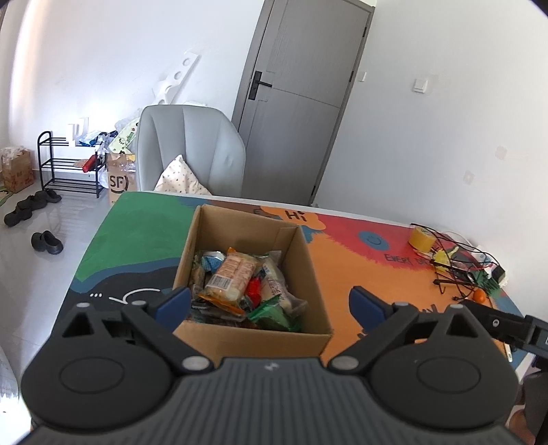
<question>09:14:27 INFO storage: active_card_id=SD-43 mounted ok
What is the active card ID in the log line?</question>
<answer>The active card ID is SD-43.</answer>
<question>Measure how far the surface at <424, 78> and the surface at <387, 184> are from each other. Give it in cm. Return JSON.</question>
<answer>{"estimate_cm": 69.4}</answer>
<question>What depth would a depth sensor at the camera report for the colourful table mat at <360, 270>, in cm? Return JSON.</question>
<answer>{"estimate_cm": 50.8}</answer>
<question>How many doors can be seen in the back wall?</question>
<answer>There is one door in the back wall.</answer>
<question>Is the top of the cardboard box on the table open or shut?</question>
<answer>Open at the top</answer>
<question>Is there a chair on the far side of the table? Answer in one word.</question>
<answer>Yes</answer>
<question>Checking: how far is the cardboard box at <239, 335> from my camera right now, in cm? Return JSON.</question>
<answer>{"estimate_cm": 20.8}</answer>
